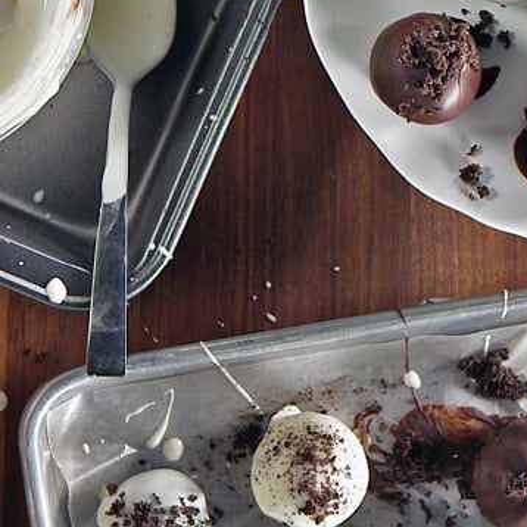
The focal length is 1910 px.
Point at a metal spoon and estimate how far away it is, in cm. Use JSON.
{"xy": [122, 62], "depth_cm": 60.9}
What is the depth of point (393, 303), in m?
0.635
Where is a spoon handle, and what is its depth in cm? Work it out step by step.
Pixel: (111, 248)
Endpoints: (105, 374), (119, 80)
Apparent span = √((119 - 105)² + (374 - 80)²) = 294 px
Real span ≈ 9.2 cm
Depth = focal length × real span / apparent span = 1910 × 9.2 / 294 = 59.8 cm
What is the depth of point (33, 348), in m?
0.630
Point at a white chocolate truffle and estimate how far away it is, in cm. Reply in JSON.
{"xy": [308, 471], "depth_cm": 62.3}
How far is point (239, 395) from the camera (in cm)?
64.2
